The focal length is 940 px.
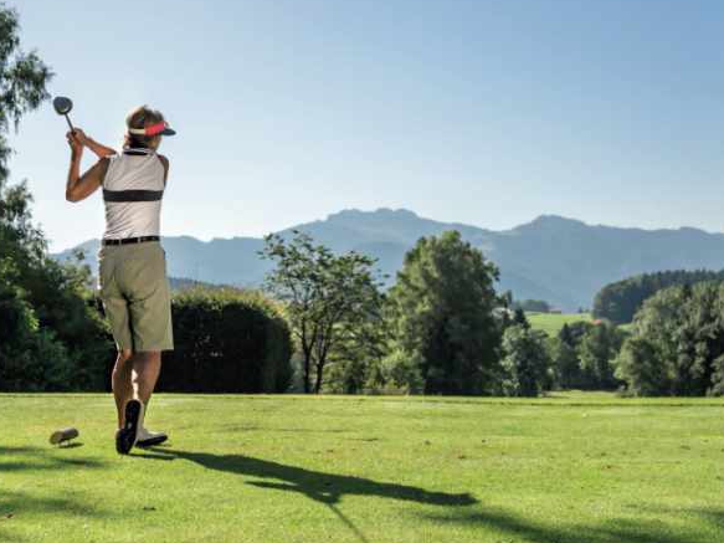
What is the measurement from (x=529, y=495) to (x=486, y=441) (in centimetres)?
277

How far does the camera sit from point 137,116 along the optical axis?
7.91 metres

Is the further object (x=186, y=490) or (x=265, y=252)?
(x=265, y=252)

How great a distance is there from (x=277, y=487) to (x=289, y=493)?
0.71 ft

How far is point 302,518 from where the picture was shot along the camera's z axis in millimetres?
5228

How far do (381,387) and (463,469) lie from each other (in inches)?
2172

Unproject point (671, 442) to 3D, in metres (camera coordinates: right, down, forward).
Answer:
(2.97, 1.65, 8.93)

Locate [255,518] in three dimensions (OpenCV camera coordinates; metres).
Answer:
(-0.58, 1.35, 5.18)

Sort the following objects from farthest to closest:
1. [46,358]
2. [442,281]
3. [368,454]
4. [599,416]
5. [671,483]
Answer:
[442,281] > [46,358] > [599,416] > [368,454] > [671,483]

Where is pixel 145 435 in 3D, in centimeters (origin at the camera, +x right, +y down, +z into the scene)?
(-176, 134, 776)

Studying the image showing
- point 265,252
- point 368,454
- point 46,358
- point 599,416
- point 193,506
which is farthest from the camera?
point 265,252

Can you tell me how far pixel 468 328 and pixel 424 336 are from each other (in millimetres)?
3203

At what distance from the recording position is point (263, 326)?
93.9ft

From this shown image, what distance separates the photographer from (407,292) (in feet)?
222

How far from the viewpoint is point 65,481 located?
20.2 ft

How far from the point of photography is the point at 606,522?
17.1 ft

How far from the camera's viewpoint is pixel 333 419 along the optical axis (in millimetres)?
10620

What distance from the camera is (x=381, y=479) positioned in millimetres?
6570

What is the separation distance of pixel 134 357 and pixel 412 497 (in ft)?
10.5

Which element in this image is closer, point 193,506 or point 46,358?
point 193,506

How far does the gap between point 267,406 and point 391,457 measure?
4.74 meters

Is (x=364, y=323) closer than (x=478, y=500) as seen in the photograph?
No

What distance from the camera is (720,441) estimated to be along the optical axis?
9.01 m
